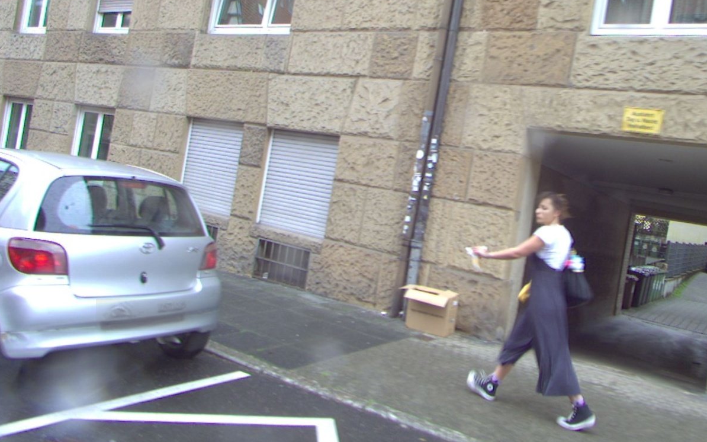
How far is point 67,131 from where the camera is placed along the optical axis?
12124mm

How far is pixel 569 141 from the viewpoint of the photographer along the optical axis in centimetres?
689

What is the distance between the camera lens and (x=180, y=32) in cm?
1025

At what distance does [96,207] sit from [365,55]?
4016mm

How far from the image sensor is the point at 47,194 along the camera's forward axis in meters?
3.94

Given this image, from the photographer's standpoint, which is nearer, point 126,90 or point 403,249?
point 403,249

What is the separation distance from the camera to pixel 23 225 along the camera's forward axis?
3881 mm

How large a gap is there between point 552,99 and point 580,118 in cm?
40

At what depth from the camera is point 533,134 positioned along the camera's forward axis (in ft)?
21.6

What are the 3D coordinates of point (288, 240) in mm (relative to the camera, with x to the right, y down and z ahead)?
(-893, 258, 8447)

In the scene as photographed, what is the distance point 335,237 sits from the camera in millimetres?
7966

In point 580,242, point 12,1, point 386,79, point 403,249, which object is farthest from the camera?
point 12,1

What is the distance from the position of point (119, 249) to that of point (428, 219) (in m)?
3.88

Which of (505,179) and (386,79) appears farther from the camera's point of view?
(386,79)

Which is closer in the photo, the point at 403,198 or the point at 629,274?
the point at 403,198

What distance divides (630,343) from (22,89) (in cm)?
1332

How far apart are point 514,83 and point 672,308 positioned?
13622 millimetres

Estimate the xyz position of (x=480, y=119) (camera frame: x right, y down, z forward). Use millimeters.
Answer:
(1506, -1153, 6738)

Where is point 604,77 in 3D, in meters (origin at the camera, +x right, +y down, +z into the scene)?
(2.68, -1.47, 5.94)

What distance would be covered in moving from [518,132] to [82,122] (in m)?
9.22

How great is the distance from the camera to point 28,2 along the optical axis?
13864 mm

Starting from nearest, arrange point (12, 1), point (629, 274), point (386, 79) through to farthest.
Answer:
1. point (386, 79)
2. point (12, 1)
3. point (629, 274)

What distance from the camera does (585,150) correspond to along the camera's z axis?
24.3ft
